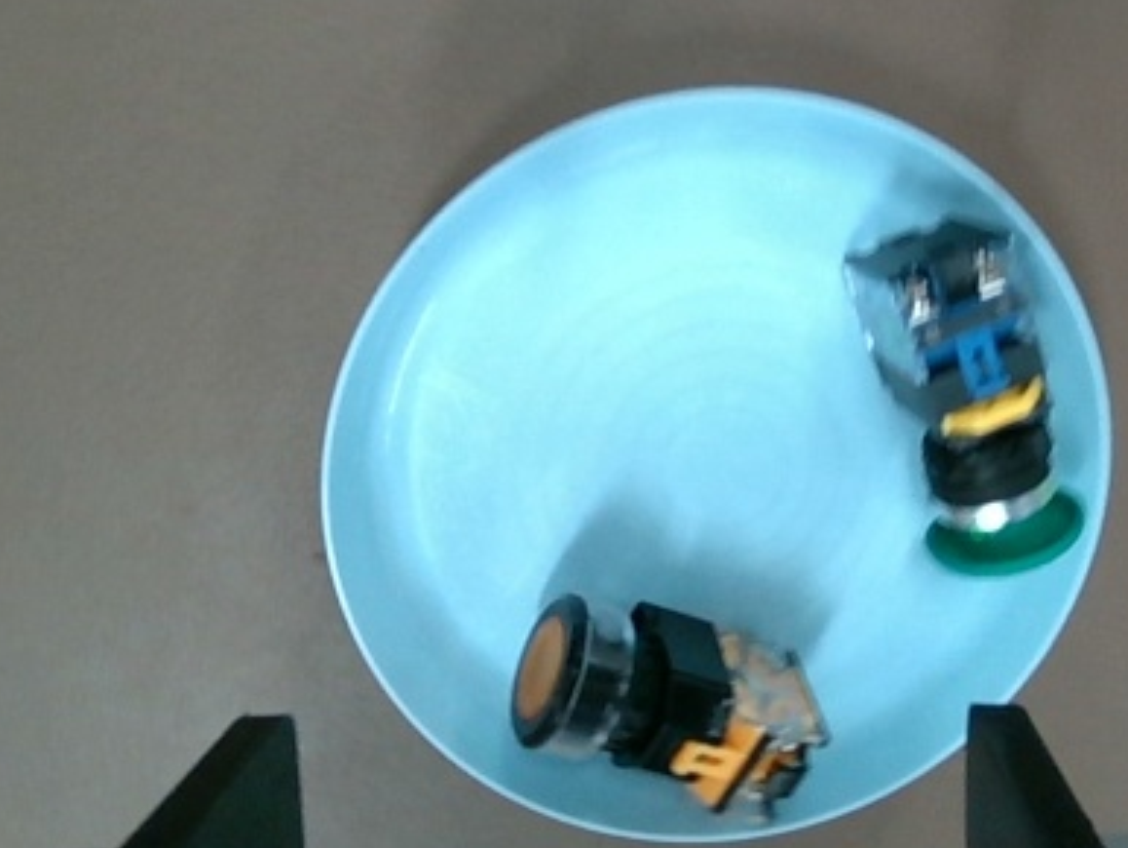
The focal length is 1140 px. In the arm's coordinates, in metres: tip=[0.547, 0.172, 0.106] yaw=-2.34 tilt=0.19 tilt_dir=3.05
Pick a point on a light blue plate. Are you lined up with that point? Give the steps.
Light blue plate: at (615, 396)
Where the gripper would land: (609, 455)
Error right in the image ≈ 0.002 m
Error up in the image ≈ 0.015 m
Image right, in the arm's axes = (cos(yaw), sin(yaw)) = (cos(-2.34), sin(-2.34)) = (-0.696, -0.718)
Image up, in the arm's axes = (-sin(yaw), cos(yaw)) = (0.718, -0.696)
Move = error right × image right + error up × image up = 0.002 × (-0.696, -0.718) + 0.015 × (0.718, -0.696) = (0.009, -0.012) m
Goal = tip + move = (0.547, 0.172) + (0.009, -0.012) = (0.556, 0.160) m
Length of the move = √(0.009² + (-0.012)²) = 0.015 m
Lined up (within 0.02 m)? 0.015 < 0.02, so yes
